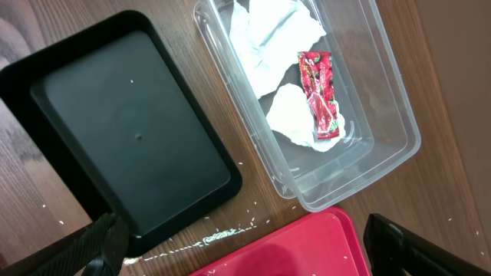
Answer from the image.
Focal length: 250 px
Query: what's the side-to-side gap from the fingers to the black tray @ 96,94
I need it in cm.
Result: left: 19.9 cm
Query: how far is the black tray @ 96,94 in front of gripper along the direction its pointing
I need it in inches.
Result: 9.8 in
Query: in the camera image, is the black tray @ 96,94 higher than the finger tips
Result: yes
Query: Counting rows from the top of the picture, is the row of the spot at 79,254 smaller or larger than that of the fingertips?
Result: larger
